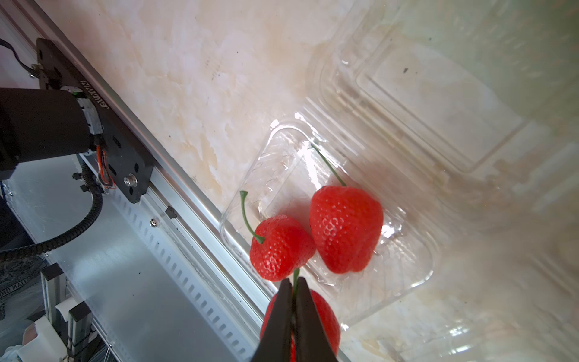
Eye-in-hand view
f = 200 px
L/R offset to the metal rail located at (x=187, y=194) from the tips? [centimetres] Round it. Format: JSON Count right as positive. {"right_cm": -10}
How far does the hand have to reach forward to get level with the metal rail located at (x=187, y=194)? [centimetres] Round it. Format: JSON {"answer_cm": 10}
